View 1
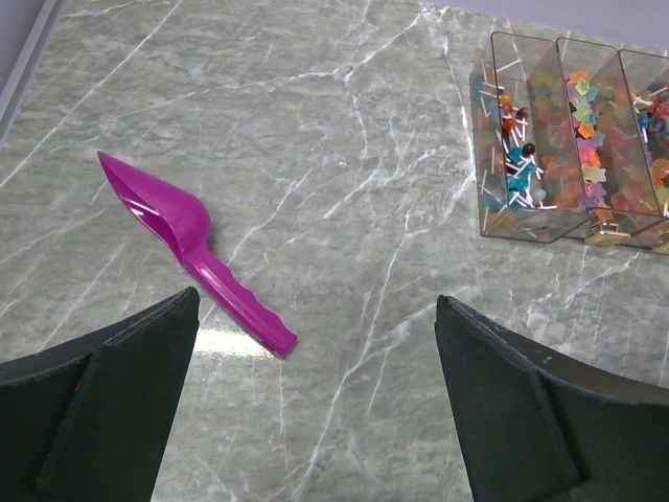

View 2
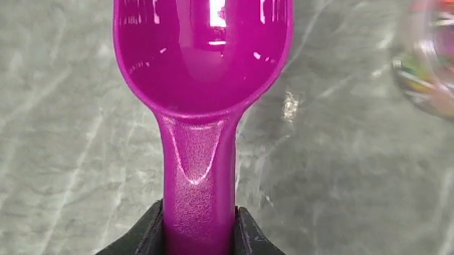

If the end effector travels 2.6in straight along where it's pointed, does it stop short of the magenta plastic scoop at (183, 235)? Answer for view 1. Yep.
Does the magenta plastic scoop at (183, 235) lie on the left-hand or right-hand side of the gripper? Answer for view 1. Looks like left.
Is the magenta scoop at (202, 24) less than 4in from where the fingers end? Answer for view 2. Yep.
